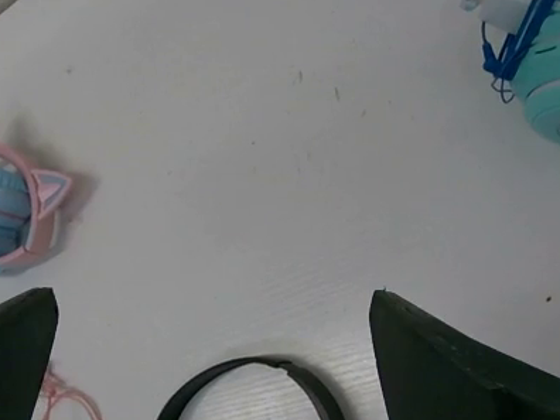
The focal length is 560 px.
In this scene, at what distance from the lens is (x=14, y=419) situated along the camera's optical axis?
116mm

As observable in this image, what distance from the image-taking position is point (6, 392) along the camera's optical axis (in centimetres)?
11.2

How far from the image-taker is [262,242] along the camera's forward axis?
436 millimetres

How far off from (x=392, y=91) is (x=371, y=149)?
1.78 inches

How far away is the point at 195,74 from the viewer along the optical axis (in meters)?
0.50

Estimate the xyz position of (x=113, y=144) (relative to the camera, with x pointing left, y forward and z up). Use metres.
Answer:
(0.162, 0.531, 0.063)

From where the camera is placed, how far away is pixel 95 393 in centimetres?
47.9

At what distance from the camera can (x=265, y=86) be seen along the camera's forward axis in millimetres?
467

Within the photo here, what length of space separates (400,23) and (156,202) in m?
0.25

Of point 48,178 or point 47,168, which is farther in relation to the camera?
point 47,168

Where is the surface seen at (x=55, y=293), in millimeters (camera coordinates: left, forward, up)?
(220, 525, -82)

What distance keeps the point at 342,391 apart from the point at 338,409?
1.8cm

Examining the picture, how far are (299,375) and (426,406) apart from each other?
0.926ft

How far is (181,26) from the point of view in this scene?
0.52m

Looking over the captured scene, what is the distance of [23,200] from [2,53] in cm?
23.7

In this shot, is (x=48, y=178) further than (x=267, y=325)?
Yes

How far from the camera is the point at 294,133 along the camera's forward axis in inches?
17.49

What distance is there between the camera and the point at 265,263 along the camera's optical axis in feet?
1.42

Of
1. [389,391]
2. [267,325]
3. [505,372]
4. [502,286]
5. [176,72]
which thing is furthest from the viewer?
[176,72]

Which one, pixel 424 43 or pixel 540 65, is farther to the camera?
pixel 424 43

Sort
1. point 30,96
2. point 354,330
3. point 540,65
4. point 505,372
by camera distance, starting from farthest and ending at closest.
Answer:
point 30,96, point 354,330, point 540,65, point 505,372

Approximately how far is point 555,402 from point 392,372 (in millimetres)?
56

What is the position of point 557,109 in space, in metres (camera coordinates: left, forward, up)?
(-0.145, 0.305, 0.052)
